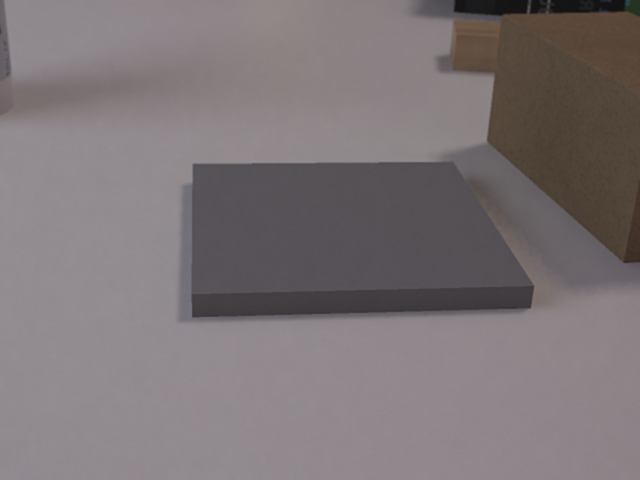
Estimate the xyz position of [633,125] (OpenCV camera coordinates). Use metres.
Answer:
(0.099, -0.036, 0.306)

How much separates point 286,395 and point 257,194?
4.37 inches

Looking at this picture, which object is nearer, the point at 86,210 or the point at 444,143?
the point at 86,210

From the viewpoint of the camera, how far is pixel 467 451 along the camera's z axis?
226 mm

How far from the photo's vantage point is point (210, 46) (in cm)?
54.6

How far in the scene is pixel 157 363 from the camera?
10.03 inches

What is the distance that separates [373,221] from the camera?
322 mm

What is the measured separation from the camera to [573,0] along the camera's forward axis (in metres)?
0.630

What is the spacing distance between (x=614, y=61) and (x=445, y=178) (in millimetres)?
72

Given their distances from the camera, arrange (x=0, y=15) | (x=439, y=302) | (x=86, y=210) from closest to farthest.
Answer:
(x=439, y=302) → (x=86, y=210) → (x=0, y=15)

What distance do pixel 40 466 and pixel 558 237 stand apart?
19.4 cm

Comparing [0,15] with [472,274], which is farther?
[0,15]

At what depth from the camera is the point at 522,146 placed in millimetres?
384

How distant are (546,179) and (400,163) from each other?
0.056m

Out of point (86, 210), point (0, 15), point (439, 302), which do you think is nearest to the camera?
point (439, 302)

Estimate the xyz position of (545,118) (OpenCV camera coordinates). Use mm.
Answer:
(85, -46, 364)

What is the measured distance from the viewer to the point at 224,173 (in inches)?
14.00

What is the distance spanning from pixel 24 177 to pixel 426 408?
0.197 metres

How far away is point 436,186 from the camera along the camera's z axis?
1.154 ft

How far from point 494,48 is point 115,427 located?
349 millimetres

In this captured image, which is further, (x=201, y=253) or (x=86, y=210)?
(x=86, y=210)

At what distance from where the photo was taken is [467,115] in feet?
1.481

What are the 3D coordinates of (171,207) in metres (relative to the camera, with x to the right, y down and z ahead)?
(-0.053, -0.012, 0.345)
